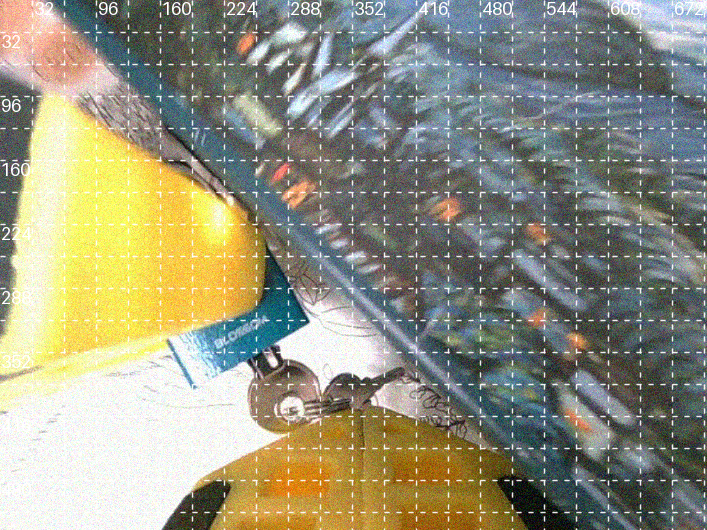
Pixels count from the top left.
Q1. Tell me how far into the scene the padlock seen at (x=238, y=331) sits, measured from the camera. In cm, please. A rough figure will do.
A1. roughly 8 cm

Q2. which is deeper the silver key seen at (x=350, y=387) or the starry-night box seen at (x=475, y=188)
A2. the silver key

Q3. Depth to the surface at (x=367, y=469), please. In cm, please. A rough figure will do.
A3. roughly 7 cm

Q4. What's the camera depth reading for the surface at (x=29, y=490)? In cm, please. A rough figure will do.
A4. roughly 12 cm

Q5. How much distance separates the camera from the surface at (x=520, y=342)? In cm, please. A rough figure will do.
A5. roughly 5 cm

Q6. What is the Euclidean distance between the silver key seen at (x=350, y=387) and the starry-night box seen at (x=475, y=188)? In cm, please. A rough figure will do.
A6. roughly 8 cm

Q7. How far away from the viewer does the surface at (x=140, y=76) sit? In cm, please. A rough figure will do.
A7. roughly 6 cm

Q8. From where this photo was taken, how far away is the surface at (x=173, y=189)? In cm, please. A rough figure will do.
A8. roughly 7 cm

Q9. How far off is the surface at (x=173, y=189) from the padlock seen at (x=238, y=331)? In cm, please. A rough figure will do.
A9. roughly 3 cm

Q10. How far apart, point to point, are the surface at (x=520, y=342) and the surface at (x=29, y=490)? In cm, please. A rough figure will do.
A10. roughly 14 cm

